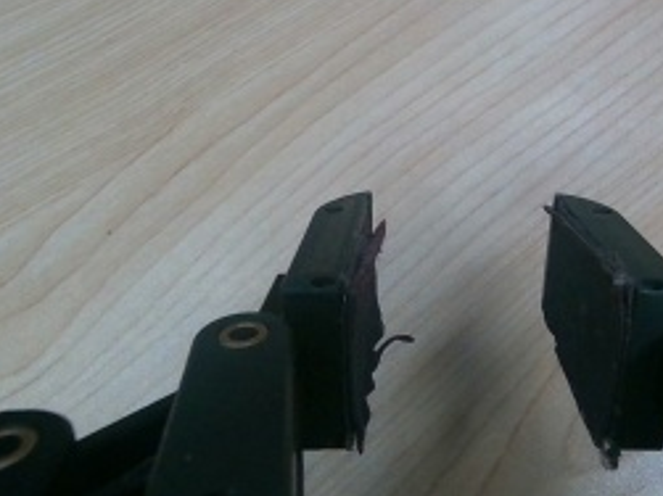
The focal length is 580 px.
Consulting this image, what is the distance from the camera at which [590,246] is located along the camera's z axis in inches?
3.23

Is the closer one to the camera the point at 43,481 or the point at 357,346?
the point at 43,481

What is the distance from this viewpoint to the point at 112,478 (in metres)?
0.070

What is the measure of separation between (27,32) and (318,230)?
0.528 ft

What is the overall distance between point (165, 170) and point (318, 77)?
0.166ft

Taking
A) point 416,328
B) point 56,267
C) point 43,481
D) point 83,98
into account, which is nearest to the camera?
point 43,481

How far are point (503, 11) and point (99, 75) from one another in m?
0.126

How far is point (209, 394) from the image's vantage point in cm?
6.6

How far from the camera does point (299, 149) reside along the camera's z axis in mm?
160

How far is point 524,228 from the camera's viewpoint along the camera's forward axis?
137 millimetres

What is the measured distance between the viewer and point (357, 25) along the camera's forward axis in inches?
6.85

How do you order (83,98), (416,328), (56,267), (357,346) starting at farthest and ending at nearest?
(83,98)
(56,267)
(416,328)
(357,346)

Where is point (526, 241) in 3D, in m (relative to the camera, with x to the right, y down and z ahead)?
(0.048, -0.002, 0.136)

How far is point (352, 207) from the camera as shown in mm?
98

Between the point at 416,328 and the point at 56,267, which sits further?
the point at 56,267

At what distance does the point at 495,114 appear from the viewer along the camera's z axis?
0.151 metres

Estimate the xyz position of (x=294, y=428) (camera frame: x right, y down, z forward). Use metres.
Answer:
(-0.004, 0.019, 0.062)

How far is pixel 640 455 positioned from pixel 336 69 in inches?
5.00

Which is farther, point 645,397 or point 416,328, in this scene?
point 416,328

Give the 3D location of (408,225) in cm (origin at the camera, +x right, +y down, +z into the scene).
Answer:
(2.0, -0.6, 14.4)

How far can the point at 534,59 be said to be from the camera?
156 millimetres
